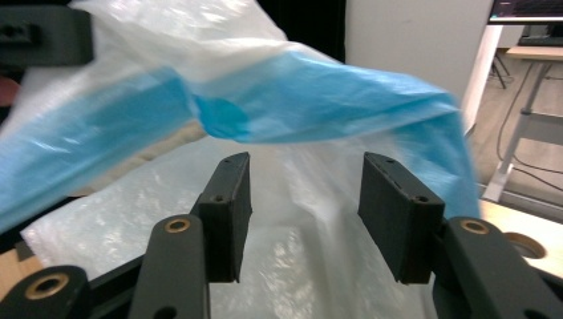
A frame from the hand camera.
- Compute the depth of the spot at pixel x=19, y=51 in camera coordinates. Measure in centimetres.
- About 12.0 cm.
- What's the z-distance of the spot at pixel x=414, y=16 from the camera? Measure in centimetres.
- About 153.9 cm.
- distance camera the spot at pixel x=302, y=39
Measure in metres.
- About 1.513 m.
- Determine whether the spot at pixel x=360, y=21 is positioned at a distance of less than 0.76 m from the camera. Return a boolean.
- False
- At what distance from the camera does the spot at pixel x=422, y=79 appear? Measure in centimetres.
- About 163.1 cm.
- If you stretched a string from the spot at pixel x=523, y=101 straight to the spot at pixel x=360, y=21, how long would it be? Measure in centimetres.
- About 218.9 cm.
